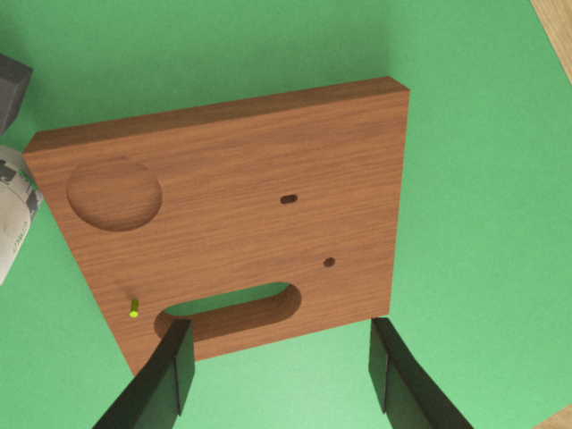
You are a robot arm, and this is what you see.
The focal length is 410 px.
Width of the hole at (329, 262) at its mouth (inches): 0.4in
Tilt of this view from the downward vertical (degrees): 36°
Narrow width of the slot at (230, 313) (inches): 1.7in
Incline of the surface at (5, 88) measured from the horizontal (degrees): 0°
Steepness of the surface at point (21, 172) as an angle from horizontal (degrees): 89°
